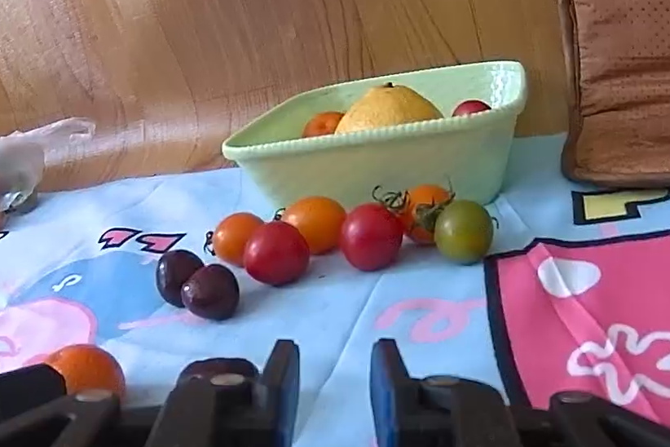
Question: Relative to the pale green square bowl at (461, 152), where is the red tomato at (275, 255) along the camera's left/right, up/down and forward/back axes? A rough figure will do.
Answer: left by 9 cm; down by 5 cm; back by 2 cm

Question: Relative to the red tomato at (275, 255), which way is the yellow fruit at (389, 104) in the photo: right or left?
Answer: right

Question: With the gripper camera view in mind, would the red tomato at (275, 255) be narrower than 1 cm? Answer yes or no.
Answer: no

Question: Judging by the image, which way, down or up, should the red tomato at (275, 255) go to reach the yellow fruit at (389, 104)?
Answer: up

